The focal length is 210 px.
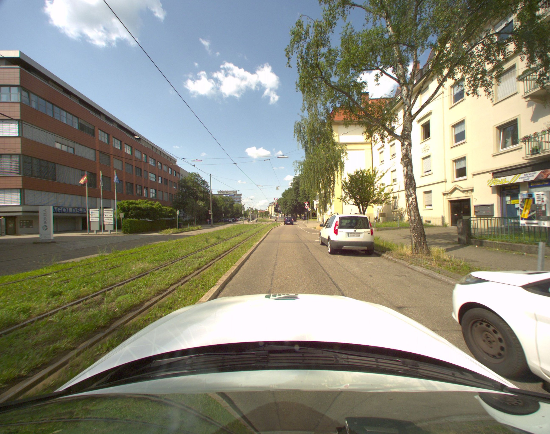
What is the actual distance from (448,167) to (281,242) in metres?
15.8

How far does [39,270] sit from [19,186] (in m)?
31.1

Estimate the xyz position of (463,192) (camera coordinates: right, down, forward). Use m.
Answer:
(14.09, -1.74, 15.68)

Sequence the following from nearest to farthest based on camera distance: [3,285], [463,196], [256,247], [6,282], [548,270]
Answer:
[548,270], [3,285], [6,282], [256,247], [463,196]

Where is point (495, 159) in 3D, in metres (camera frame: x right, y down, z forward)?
(13.85, -3.55, 13.14)

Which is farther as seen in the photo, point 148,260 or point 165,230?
point 165,230

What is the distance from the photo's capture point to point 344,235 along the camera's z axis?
25.4 ft

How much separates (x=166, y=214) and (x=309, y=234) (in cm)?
2304

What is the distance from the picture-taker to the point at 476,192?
14468 millimetres

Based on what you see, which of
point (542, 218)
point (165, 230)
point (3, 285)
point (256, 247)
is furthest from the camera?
point (165, 230)

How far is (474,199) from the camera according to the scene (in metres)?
14.8

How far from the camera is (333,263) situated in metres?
6.65

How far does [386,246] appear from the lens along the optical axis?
9296 mm

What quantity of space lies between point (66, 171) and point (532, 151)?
164ft

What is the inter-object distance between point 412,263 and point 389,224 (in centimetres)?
1392

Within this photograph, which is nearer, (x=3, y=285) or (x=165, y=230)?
(x=3, y=285)

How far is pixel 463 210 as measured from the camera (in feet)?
52.5

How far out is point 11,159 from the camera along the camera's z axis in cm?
2547

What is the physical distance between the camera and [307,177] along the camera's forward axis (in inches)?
852

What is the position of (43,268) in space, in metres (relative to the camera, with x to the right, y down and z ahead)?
(-7.70, 1.71, 6.74)

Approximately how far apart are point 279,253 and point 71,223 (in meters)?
42.7

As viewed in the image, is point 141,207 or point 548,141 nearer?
point 548,141

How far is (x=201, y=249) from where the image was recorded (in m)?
10.2
